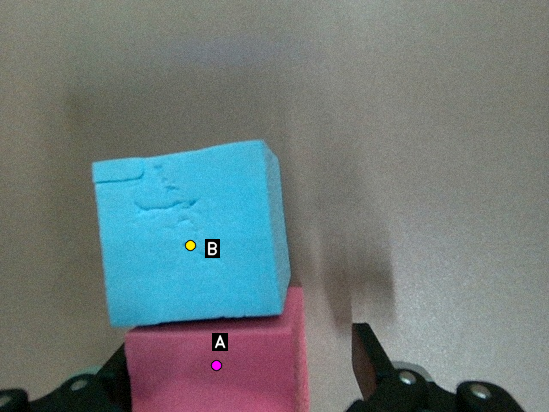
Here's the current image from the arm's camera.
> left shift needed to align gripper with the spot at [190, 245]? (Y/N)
Y.
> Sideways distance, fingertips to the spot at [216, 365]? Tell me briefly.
1.0 centimetres to the left or so.
